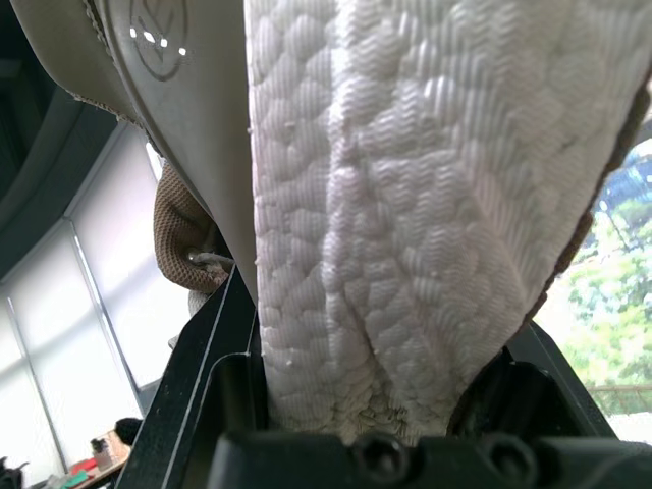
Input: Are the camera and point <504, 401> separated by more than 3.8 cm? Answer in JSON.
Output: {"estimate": true}
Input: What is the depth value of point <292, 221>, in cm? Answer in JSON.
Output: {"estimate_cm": 6.3}
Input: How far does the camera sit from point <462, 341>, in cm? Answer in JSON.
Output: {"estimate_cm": 6.2}
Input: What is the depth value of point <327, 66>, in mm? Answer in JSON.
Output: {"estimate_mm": 65}
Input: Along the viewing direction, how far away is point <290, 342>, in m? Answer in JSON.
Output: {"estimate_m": 0.062}
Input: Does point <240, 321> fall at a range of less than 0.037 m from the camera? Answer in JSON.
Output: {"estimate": false}
